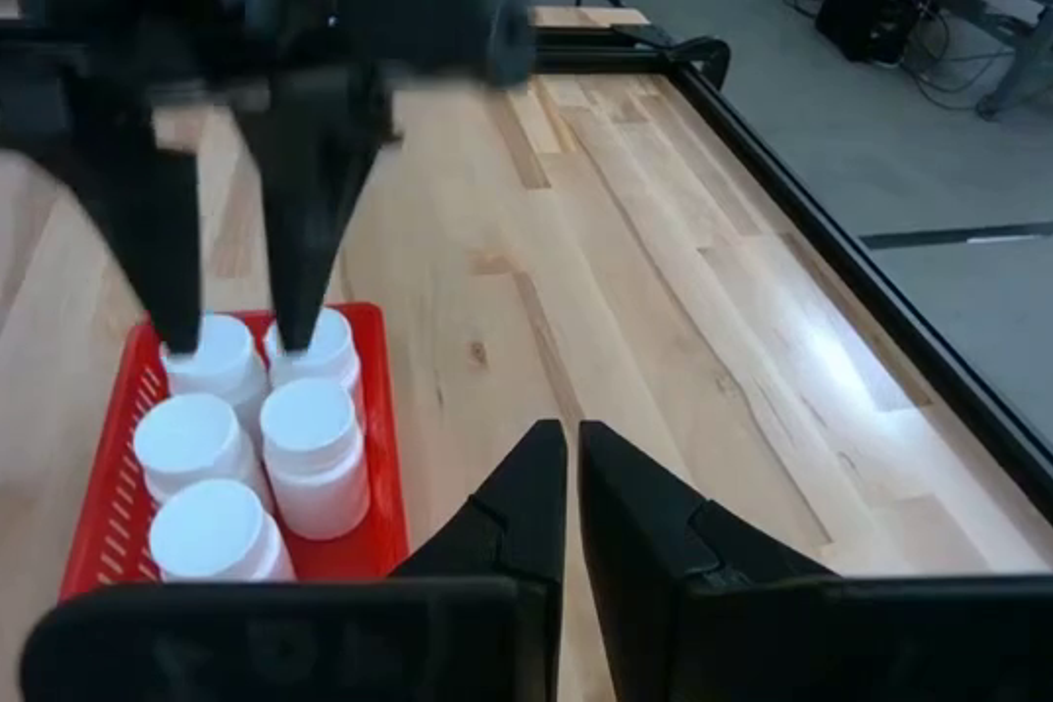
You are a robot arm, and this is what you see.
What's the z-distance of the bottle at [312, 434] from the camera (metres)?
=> It's 0.242m away.
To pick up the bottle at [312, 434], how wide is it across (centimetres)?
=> Probably around 3.8cm.
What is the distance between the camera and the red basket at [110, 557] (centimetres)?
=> 23.6cm.
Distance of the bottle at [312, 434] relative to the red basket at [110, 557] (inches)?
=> ~3.4in
